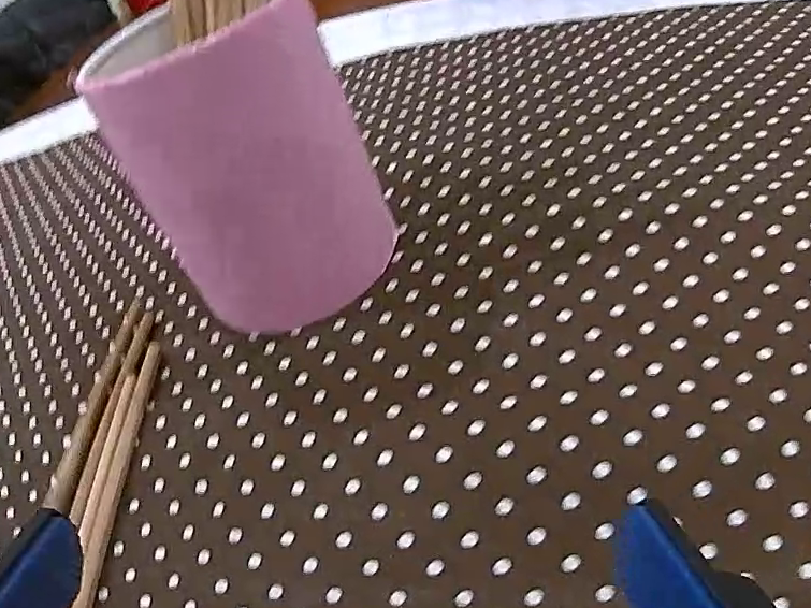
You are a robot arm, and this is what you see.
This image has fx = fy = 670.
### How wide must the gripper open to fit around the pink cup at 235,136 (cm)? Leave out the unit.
7.6

